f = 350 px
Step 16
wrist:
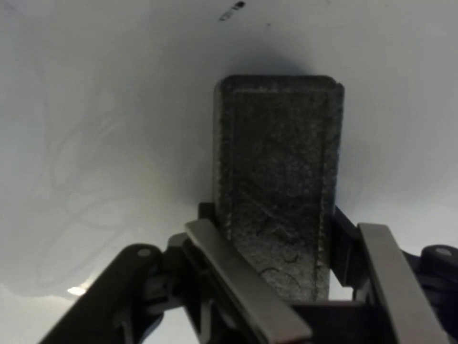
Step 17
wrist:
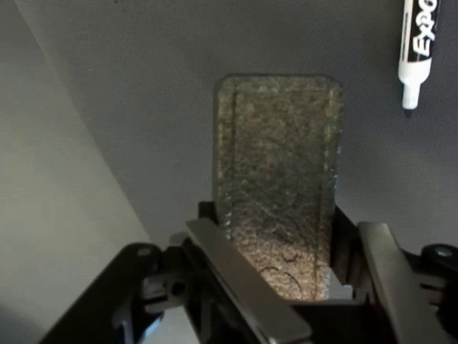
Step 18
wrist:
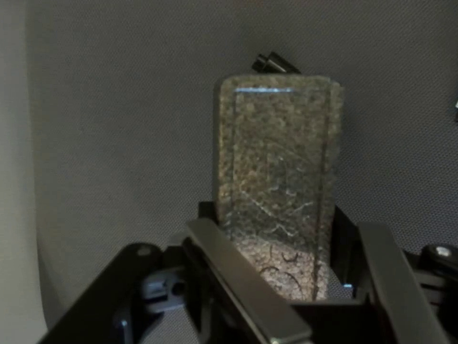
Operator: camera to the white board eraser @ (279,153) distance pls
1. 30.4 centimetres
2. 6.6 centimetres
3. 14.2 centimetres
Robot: 3
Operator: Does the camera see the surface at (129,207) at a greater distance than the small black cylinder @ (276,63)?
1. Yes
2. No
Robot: 1
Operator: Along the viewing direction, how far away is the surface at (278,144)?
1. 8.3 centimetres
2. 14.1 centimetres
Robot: 2
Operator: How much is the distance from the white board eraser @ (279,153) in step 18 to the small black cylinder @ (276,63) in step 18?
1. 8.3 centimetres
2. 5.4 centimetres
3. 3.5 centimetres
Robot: 1
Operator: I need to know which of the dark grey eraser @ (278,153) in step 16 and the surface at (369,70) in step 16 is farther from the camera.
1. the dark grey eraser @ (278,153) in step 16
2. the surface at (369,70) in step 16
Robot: 2
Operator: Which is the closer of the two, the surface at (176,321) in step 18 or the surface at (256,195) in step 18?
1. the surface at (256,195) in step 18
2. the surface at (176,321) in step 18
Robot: 1
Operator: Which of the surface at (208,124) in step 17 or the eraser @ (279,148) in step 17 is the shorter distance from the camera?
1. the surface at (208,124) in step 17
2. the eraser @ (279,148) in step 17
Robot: 2
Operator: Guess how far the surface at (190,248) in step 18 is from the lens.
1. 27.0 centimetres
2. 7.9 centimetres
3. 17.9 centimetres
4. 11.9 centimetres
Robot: 4
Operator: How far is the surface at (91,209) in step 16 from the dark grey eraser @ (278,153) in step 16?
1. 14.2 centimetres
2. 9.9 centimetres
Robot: 2
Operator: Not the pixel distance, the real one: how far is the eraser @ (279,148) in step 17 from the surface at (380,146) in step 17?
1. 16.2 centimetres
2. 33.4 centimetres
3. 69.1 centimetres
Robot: 1
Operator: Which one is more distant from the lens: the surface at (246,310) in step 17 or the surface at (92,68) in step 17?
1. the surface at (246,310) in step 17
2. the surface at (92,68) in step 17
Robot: 2
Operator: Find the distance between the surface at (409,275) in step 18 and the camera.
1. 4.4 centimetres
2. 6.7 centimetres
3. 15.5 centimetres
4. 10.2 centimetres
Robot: 4
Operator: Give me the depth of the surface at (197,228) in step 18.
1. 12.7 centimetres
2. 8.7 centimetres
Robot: 1
